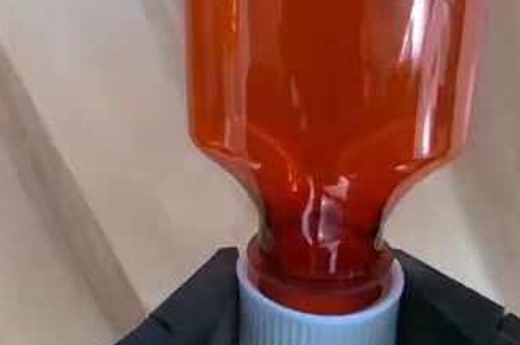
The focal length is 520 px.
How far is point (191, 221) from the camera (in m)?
0.13
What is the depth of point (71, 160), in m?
0.13
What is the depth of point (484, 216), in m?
0.13
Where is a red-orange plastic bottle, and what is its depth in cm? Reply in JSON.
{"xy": [333, 69], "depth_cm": 6.5}
